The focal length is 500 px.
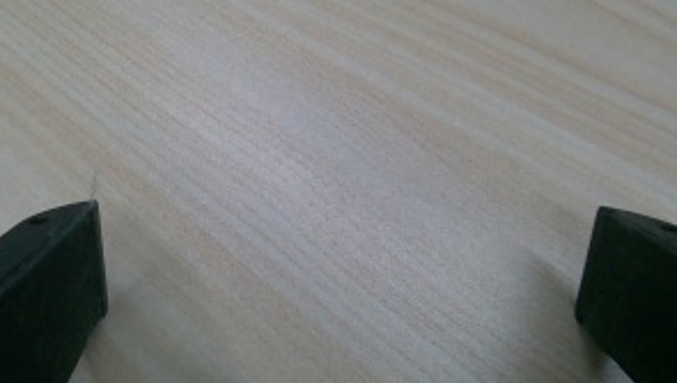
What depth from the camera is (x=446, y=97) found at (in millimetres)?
124

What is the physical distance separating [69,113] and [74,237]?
2.22 inches

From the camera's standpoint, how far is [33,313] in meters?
0.061

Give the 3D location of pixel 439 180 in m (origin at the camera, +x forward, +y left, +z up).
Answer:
(0.113, -0.022, 0.003)

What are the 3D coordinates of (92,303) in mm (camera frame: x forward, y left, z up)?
(81, 42, -19)

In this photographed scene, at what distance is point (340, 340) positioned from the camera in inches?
3.78

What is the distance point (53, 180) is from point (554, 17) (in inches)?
5.23

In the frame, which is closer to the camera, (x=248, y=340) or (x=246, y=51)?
(x=248, y=340)

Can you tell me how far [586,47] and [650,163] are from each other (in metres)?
0.035

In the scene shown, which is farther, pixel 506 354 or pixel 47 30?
pixel 47 30

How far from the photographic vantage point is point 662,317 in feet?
0.241

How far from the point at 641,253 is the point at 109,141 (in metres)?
0.104

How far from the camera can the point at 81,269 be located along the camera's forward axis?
0.072 m

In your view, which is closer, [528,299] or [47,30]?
[528,299]

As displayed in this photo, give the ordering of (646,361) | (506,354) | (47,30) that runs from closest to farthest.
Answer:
1. (646,361)
2. (506,354)
3. (47,30)

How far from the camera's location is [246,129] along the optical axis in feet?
0.377

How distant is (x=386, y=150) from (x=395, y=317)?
1.49 inches

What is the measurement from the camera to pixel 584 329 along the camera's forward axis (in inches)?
3.98

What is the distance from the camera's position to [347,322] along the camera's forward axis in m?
0.098

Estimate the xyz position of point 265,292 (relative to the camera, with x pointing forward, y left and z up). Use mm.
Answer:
(99, 15, -20)

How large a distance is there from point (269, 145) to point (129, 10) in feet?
0.190

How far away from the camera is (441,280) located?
0.338 feet

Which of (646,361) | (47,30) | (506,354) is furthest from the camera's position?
(47,30)
